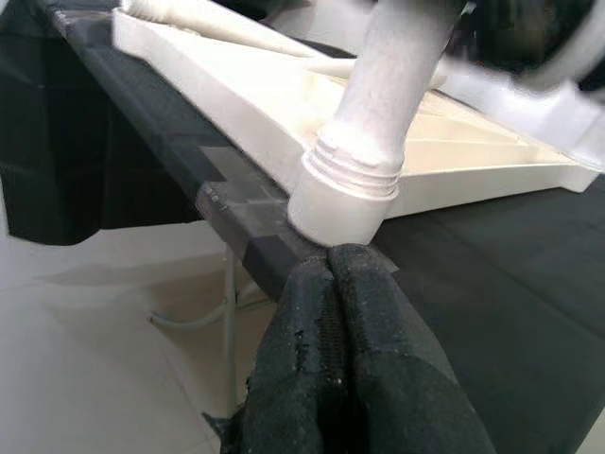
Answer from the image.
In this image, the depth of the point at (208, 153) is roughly 0.27 metres.
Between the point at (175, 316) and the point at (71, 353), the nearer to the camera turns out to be the point at (71, 353).
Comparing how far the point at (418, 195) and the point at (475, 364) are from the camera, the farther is the point at (418, 195).
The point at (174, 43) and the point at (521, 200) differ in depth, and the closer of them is the point at (174, 43).
